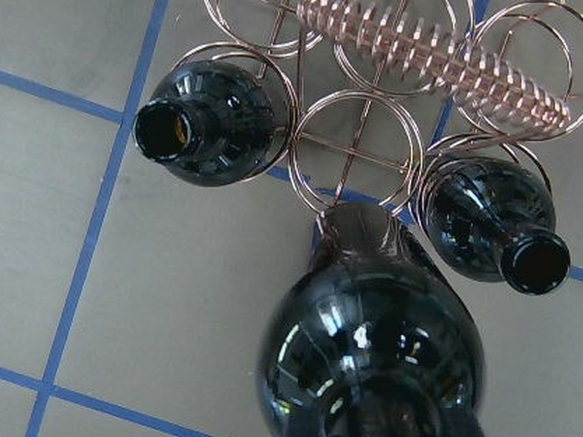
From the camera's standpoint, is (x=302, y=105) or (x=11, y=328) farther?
(x=11, y=328)

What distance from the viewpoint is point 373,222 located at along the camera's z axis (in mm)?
316

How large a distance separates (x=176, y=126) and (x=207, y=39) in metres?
0.265

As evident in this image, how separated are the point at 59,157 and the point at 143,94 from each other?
86 millimetres

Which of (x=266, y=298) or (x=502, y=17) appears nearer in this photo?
(x=502, y=17)

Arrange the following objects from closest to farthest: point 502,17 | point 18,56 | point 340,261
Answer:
point 340,261, point 502,17, point 18,56

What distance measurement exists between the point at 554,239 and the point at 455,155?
167 mm

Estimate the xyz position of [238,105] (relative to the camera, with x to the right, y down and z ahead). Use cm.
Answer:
(-2.8, -6.1, 34.7)

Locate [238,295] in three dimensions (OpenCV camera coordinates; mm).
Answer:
(-44, 64, 544)

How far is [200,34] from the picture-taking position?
1.687 feet

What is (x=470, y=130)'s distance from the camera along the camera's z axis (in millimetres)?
509

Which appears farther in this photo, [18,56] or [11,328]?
[11,328]

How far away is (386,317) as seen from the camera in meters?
0.188

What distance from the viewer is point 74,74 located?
526mm

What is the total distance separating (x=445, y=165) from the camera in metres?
0.407

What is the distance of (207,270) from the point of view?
21.36 inches

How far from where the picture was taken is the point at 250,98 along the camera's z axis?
1.175ft

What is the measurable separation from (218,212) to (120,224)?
81 mm

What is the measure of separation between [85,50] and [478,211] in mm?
346

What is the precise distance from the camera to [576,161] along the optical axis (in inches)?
19.90

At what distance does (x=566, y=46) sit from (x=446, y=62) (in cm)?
35.1

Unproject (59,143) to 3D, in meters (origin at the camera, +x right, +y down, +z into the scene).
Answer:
(-0.187, -0.061, 0.536)

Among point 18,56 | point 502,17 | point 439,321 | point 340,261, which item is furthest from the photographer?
point 18,56
